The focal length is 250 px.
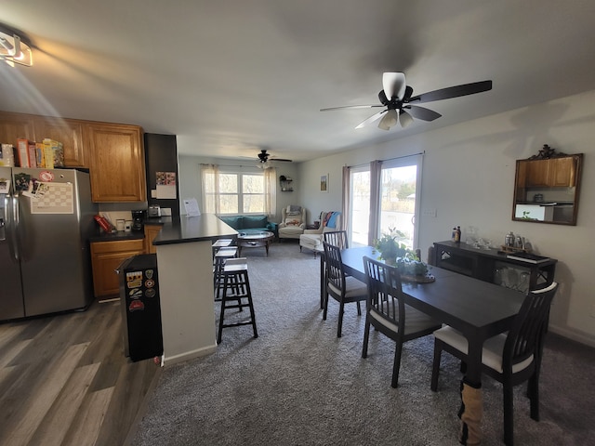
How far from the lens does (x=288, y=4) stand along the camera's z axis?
4.18 ft

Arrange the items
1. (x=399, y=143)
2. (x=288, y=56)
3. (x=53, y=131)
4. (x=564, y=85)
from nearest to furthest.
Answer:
(x=288, y=56)
(x=564, y=85)
(x=53, y=131)
(x=399, y=143)

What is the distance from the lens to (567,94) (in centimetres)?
234

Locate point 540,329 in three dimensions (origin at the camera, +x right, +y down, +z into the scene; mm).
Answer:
(1471, 644, 1515)

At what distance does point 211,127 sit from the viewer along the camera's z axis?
364 centimetres

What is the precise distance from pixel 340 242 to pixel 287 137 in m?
2.00

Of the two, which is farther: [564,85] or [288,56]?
[564,85]

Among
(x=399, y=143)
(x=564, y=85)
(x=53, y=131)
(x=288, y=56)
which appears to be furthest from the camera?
(x=399, y=143)

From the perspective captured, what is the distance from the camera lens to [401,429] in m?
1.48

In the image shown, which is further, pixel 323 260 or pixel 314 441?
pixel 323 260

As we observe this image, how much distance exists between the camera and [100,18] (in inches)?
53.7

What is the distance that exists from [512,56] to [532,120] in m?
1.36

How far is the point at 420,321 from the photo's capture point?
190 cm

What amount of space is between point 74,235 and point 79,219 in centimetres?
18

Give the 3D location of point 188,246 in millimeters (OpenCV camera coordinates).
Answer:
(-876, 190, 2008)

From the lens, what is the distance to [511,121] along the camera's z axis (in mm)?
2777

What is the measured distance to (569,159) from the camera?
239 centimetres

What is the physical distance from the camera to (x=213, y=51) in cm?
169

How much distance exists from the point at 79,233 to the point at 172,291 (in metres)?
1.74

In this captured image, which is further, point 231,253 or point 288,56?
point 231,253

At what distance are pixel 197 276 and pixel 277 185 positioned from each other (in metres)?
5.76

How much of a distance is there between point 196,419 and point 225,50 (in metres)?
2.38

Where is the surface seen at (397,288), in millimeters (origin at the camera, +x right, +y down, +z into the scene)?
(696, 457, 1744)
